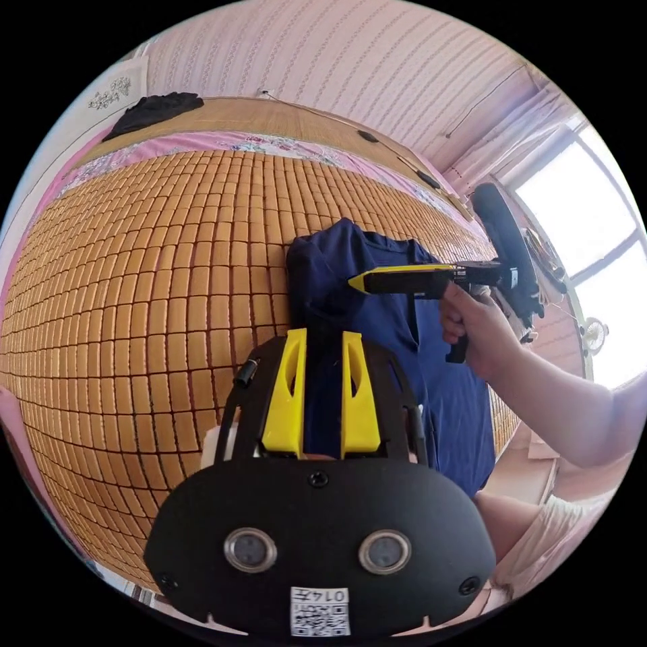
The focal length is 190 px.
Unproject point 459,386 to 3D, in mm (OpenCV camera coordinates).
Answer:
(297, 126, 347)

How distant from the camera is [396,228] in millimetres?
440

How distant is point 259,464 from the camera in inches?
1.91

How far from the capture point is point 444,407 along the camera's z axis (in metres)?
0.31

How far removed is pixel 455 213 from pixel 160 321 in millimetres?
1334

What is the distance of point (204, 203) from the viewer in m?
0.26

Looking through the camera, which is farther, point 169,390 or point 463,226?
point 463,226

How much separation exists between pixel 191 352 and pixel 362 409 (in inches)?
8.11

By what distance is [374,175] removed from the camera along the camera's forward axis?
542mm

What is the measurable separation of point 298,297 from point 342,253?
128 mm

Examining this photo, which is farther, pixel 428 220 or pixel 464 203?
pixel 464 203

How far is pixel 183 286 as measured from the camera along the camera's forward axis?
20.5 cm

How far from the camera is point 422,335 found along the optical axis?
34.6 cm

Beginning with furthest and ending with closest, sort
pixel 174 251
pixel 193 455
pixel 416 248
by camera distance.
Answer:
1. pixel 416 248
2. pixel 174 251
3. pixel 193 455

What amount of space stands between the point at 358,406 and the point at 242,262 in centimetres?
25.5

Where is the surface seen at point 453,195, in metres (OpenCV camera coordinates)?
(0.840, -0.880, 0.882)

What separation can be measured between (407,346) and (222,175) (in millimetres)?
524

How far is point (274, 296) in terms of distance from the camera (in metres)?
0.25

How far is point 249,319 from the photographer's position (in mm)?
228

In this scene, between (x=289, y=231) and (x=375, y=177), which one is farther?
(x=375, y=177)

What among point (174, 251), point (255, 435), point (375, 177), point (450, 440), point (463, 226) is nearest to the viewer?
point (255, 435)

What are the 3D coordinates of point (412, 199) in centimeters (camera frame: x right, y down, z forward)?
(33.3, -50.0, 58.6)

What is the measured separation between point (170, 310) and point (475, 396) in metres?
0.61
